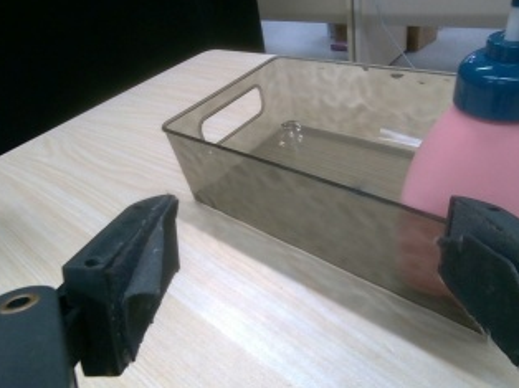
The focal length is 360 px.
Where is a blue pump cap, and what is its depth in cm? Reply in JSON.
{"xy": [513, 71], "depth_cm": 13.5}
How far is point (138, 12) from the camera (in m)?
1.103
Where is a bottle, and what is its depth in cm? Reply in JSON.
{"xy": [488, 159], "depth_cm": 14.7}
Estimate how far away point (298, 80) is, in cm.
36.6
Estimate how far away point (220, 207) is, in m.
0.303
